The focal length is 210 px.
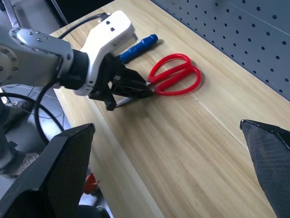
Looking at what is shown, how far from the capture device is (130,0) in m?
0.545

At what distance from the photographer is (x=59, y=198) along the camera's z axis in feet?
0.222

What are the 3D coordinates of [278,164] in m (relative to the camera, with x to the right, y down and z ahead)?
(0.047, 0.020, 0.074)

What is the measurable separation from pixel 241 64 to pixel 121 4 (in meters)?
0.347

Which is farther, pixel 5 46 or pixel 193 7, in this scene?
pixel 193 7

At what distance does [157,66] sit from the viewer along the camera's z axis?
0.388m

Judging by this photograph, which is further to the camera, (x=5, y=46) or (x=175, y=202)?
(x=175, y=202)

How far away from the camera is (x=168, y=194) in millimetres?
273

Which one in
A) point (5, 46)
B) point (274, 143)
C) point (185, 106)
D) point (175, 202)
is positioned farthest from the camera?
point (185, 106)

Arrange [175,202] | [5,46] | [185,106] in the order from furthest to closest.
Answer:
[185,106] → [175,202] → [5,46]

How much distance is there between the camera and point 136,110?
349 millimetres

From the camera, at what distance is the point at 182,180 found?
10.93 inches

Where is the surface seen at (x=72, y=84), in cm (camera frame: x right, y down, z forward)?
(-9.7, -3.3, 28.8)

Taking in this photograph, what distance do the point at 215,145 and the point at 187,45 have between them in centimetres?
21.0

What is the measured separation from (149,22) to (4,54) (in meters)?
0.330

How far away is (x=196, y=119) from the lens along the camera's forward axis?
321 mm

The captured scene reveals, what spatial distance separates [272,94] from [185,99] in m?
0.131

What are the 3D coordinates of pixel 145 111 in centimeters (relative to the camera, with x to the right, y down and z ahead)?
(0.1, 0.4, 34.5)

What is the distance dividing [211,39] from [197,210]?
0.292m

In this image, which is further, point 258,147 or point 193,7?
point 193,7

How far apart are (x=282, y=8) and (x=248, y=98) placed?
0.129 metres

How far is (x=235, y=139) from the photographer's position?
29.3cm

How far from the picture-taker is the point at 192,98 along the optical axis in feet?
1.120
